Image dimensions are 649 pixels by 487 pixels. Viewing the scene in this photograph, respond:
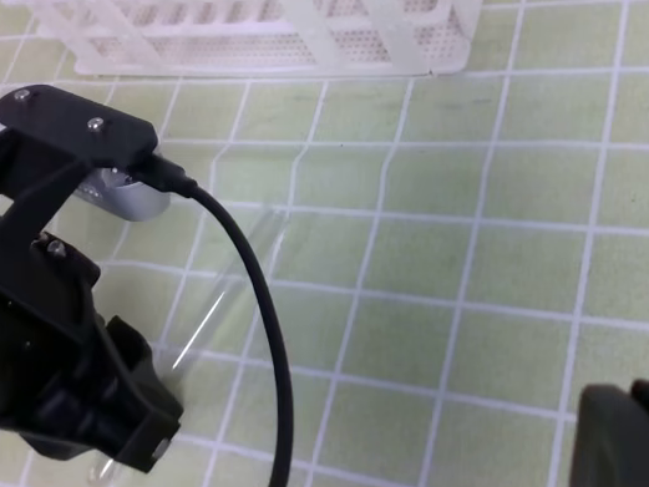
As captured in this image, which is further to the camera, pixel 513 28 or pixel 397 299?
pixel 513 28

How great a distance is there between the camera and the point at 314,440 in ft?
1.03

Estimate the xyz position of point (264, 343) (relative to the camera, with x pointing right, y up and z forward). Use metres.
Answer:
(-0.027, -0.045, 0.344)

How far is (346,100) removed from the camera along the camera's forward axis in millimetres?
388

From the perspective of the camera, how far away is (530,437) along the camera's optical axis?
0.923 feet

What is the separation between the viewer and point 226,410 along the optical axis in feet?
1.10

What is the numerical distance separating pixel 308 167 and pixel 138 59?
0.435 ft

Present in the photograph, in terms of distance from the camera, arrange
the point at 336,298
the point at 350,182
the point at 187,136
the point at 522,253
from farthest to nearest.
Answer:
the point at 187,136 → the point at 350,182 → the point at 336,298 → the point at 522,253

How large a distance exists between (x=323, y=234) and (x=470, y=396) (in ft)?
0.35

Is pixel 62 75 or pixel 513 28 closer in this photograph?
pixel 513 28

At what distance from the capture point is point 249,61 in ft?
1.35

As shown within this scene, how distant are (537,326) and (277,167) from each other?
0.16 meters

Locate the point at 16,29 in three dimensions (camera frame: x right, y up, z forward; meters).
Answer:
(-0.206, 0.143, 0.525)

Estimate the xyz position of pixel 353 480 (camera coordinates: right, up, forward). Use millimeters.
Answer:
(11, -95, 300)

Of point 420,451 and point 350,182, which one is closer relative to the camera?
point 420,451

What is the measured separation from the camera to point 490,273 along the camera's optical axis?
317mm

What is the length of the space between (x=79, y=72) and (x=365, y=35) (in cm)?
20.4

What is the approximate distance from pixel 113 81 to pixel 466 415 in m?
0.30

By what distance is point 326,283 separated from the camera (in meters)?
0.34

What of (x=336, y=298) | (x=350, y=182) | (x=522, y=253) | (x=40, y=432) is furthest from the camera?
(x=350, y=182)

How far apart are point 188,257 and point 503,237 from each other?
157 millimetres

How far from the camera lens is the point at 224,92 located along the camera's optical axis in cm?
42.4

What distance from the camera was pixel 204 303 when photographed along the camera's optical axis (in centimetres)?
36.6
